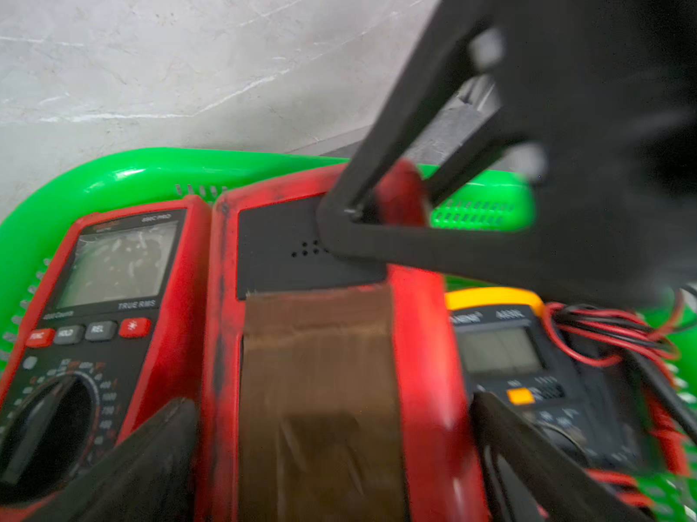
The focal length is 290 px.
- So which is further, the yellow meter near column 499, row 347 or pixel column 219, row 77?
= pixel column 219, row 77
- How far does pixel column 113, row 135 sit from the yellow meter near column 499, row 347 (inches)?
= 12.3
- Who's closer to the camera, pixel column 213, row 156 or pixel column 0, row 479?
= pixel column 0, row 479
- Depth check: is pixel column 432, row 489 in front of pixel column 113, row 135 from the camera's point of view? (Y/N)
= Y
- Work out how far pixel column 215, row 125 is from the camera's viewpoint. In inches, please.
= 10.9
